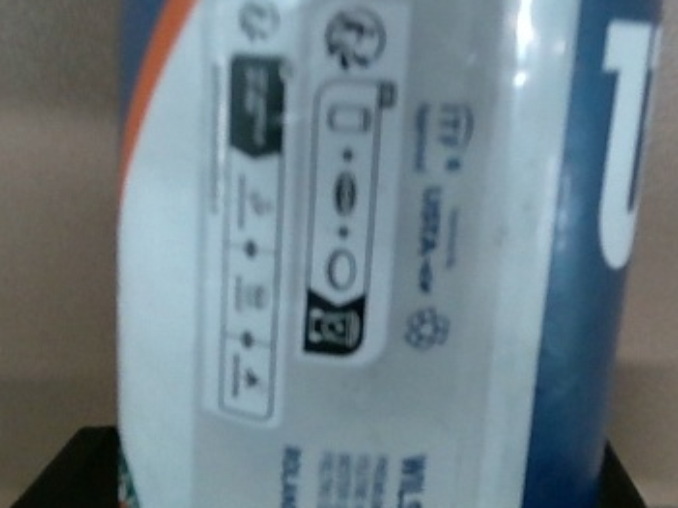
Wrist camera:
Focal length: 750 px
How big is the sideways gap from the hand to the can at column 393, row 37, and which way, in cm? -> Right 1.0 cm
